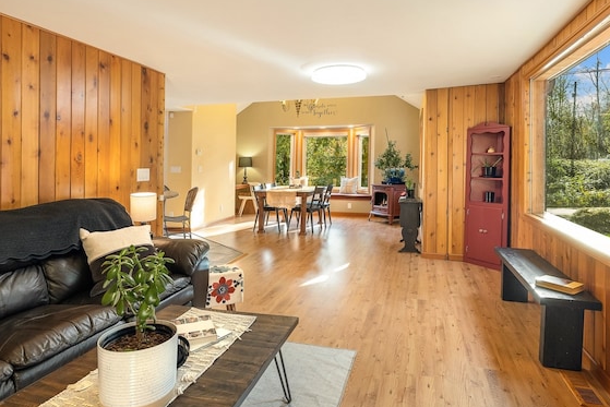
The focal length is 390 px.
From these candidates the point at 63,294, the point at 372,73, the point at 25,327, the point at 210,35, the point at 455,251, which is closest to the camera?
the point at 25,327

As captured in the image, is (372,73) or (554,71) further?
(372,73)

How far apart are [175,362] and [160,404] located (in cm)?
12

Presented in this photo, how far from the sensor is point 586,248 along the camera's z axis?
92.2 inches

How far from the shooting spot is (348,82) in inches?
167

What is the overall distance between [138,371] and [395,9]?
258 centimetres

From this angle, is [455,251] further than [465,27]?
Yes

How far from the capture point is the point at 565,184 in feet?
9.92

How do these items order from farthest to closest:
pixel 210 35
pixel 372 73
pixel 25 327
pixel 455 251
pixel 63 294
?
pixel 455 251
pixel 372 73
pixel 210 35
pixel 63 294
pixel 25 327

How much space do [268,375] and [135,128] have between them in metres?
3.03

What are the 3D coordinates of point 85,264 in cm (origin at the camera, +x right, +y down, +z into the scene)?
(-151, 42, 268)

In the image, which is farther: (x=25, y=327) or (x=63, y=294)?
(x=63, y=294)

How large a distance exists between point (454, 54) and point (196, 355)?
3.39 m

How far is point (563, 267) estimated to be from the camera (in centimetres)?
285

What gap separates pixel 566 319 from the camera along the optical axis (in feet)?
7.54

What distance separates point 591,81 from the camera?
104 inches

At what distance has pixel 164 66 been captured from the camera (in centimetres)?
414

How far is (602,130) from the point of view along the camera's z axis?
2.43 metres

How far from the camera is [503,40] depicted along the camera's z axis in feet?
10.6

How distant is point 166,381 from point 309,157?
9.63 meters

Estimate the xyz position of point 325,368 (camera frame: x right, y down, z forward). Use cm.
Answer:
(13, 101, 235)

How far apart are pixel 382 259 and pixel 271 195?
2.67 meters

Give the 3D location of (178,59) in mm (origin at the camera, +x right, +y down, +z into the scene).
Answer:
(-1249, -1423, 3872)
